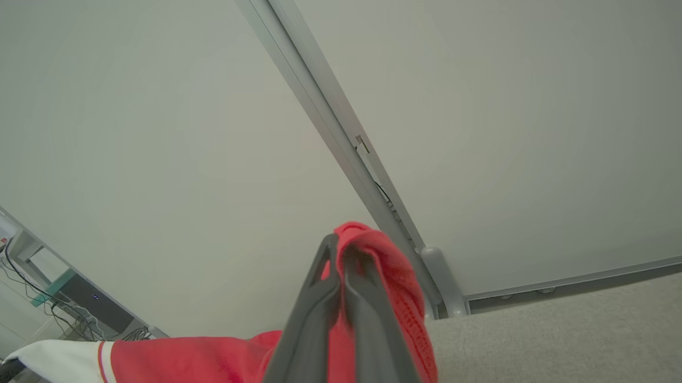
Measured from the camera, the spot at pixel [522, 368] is 210 millimeters away.
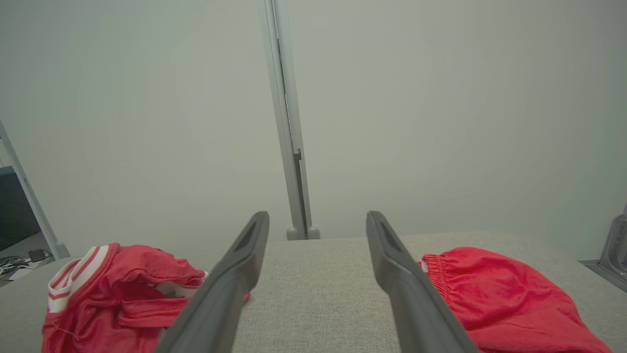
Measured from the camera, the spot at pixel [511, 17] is 532 millimeters away.
